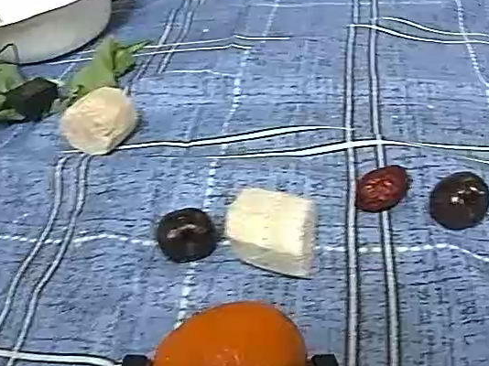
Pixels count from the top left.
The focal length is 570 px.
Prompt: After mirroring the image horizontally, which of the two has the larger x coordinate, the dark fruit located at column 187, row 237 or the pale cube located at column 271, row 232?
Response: the dark fruit

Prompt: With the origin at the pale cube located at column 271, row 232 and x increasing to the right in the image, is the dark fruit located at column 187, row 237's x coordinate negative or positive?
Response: negative

